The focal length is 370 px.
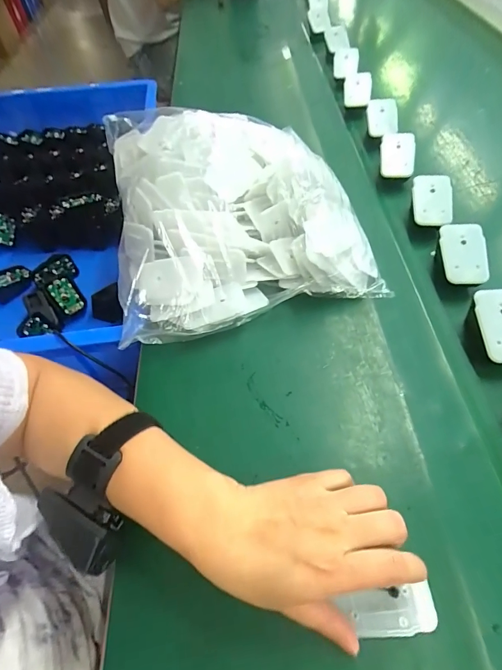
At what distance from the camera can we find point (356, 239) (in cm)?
38.4

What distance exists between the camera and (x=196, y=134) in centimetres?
42.6

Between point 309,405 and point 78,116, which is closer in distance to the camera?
point 309,405

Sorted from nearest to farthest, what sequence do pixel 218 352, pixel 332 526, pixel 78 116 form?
pixel 332 526 → pixel 218 352 → pixel 78 116

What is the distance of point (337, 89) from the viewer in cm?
65.6

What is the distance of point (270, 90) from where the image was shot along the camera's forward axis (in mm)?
846

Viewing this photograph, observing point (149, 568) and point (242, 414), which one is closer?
point (149, 568)

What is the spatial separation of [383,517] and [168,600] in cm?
16.9

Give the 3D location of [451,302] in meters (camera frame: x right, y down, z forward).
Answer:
(0.213, -0.035, 0.390)

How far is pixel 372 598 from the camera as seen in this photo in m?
0.250

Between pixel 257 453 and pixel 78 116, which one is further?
pixel 78 116

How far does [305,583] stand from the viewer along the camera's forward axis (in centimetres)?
21.3

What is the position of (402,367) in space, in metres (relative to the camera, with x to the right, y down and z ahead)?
(0.142, 0.030, 0.345)

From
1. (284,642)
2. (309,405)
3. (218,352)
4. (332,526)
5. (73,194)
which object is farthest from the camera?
(73,194)

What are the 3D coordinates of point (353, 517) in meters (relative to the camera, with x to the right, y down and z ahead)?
(0.065, 0.116, 0.234)

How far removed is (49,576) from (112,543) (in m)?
0.139

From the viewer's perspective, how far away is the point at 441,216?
42.5cm

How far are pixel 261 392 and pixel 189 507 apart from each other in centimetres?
13.8

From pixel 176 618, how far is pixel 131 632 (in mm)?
33

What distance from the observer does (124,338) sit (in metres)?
0.357

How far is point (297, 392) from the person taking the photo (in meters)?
0.342

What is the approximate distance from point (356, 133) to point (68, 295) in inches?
19.76

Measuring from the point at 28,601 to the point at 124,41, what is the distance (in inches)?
50.20
